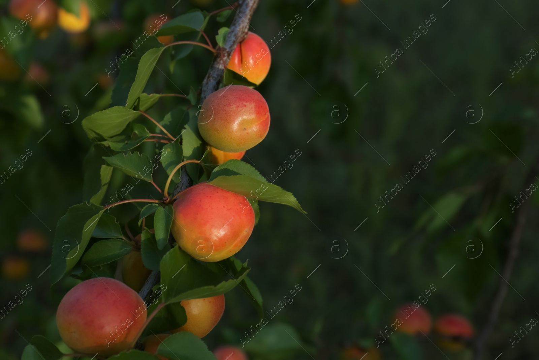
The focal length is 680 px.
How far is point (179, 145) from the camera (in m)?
0.38
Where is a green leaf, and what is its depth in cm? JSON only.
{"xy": [257, 190], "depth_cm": 34.8}
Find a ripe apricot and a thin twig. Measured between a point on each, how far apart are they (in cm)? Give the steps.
Ripe apricot: at (100, 317), depth ≈ 34.8 cm
Thin twig: at (157, 125), depth ≈ 38.1 cm
Difference in the image plane ≈ 10.4 cm
Depth difference = 38.1 - 34.8 = 3.3 cm
Straight-line distance = sqrt(difference in the image plane^2 + depth difference^2) = sqrt(10.4^2 + 3.3^2) = 10.9 cm
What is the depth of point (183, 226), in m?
0.36
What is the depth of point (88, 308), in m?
0.35
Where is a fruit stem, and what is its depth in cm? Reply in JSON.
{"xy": [131, 201], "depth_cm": 37.7}
